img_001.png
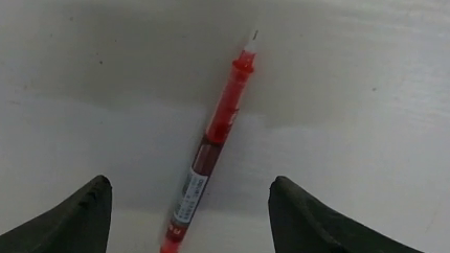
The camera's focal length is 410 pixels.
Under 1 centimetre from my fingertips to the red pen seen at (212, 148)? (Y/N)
N
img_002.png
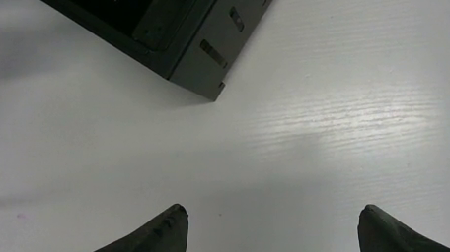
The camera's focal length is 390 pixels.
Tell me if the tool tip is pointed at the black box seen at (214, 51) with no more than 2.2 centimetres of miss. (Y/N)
N
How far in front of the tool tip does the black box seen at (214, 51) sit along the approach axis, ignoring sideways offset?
I'd say 16.1 centimetres.
